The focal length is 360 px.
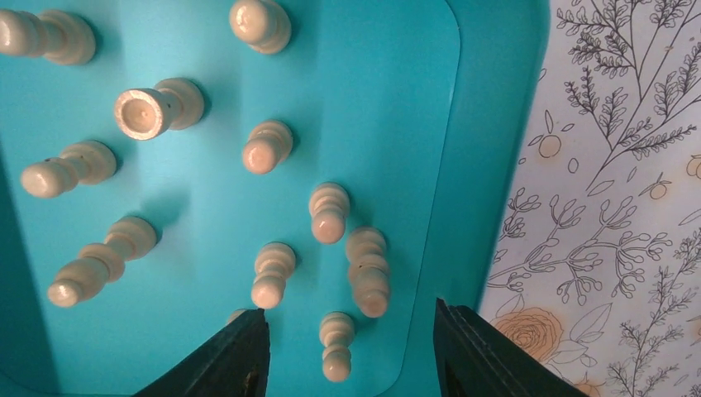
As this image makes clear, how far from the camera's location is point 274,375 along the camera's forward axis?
17.0cm

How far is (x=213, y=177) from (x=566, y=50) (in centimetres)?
13.7

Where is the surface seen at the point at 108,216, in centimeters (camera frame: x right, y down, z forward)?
(-9.5, 0.6, 13.7)

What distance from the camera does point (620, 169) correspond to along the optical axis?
0.144 meters

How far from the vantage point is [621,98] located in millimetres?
134

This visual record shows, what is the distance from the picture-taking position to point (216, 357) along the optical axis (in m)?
0.066

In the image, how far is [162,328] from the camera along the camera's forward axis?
6.18 inches

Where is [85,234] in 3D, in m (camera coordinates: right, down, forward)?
(-0.106, 0.013, 0.139)

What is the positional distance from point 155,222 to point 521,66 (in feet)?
0.486

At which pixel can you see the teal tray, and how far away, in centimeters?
(488,124), 13.0 centimeters

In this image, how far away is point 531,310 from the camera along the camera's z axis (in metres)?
0.167

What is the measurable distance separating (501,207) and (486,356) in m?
0.088

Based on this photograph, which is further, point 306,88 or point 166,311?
point 166,311

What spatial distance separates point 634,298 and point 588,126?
0.303 ft

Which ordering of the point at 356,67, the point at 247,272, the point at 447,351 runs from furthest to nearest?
the point at 247,272 > the point at 356,67 > the point at 447,351

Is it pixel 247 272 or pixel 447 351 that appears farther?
pixel 247 272

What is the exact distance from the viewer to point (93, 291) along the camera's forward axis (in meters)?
0.108

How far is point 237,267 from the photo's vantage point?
0.486ft
